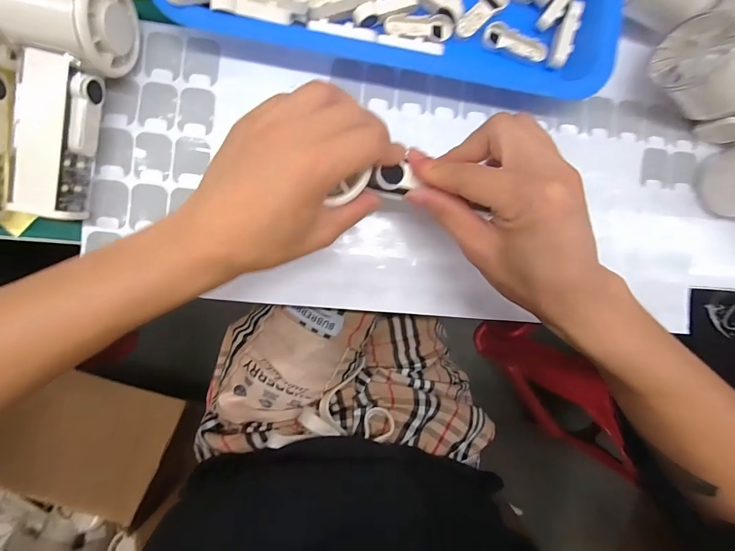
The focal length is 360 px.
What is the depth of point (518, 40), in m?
0.28
